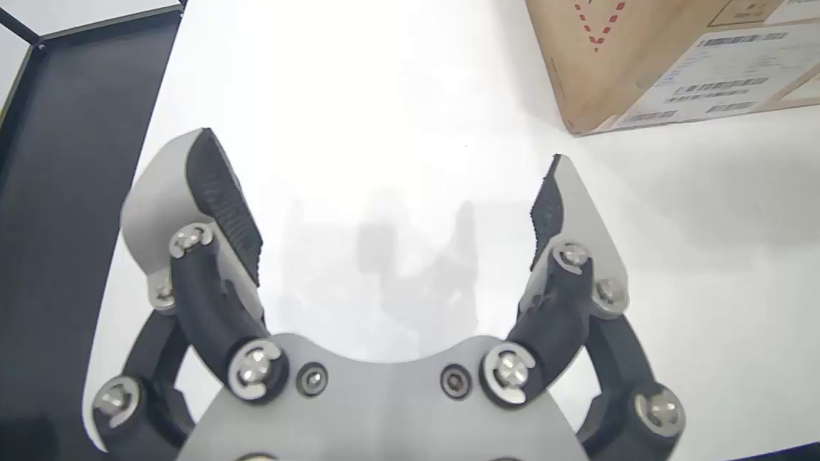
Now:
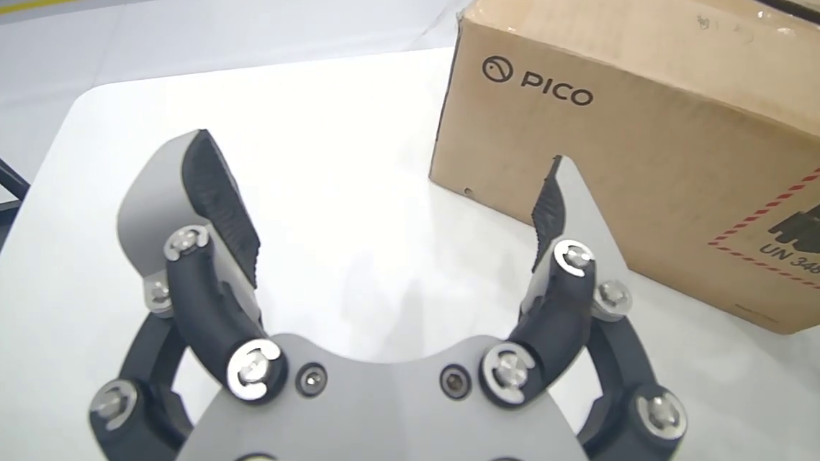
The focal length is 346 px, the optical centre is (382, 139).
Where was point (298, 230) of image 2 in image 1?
out of view
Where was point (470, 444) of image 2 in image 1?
on the gripper
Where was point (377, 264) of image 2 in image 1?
[495, 0]
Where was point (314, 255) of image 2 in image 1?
out of view
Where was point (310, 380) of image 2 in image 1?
on the gripper
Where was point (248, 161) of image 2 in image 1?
out of view
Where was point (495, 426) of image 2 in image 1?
on the gripper
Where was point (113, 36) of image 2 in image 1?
out of view
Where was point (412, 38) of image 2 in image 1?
out of view
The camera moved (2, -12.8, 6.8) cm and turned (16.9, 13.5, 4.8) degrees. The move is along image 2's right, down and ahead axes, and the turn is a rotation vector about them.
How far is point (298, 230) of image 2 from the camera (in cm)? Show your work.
Match in image 1: out of view, so can't triangulate
Estimated depth: about 28.1 cm
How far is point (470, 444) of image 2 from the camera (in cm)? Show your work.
Match in image 1: it moves with the camera, so can't triangulate
Estimated depth: about 4.9 cm
